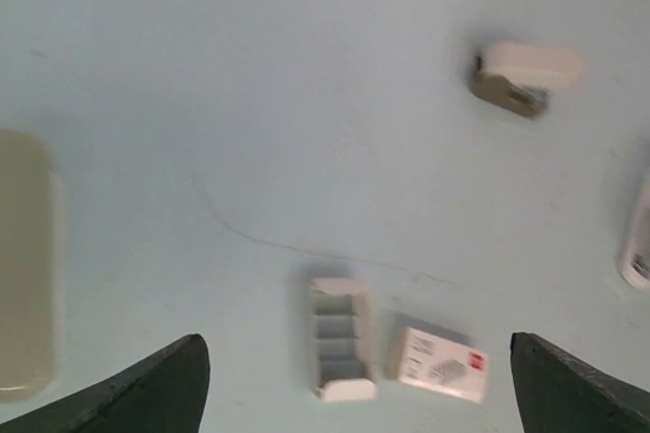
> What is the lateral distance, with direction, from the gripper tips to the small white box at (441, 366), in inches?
1.7 inches to the right.
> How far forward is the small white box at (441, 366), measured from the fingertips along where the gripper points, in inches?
The small white box at (441, 366) is 2.8 inches ahead.
